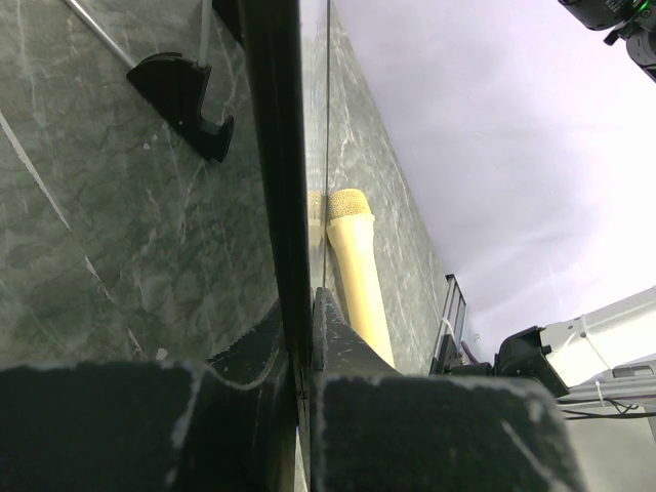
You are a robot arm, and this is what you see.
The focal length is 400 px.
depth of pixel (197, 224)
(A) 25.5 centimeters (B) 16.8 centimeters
A
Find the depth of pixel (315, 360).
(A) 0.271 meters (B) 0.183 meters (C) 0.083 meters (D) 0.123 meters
C
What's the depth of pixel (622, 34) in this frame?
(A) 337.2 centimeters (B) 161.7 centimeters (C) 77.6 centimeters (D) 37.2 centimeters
D
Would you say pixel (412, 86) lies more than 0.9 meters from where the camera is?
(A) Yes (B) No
B
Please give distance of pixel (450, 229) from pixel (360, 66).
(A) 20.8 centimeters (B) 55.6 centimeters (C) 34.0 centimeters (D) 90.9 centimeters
C
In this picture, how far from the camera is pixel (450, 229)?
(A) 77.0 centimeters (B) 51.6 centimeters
A
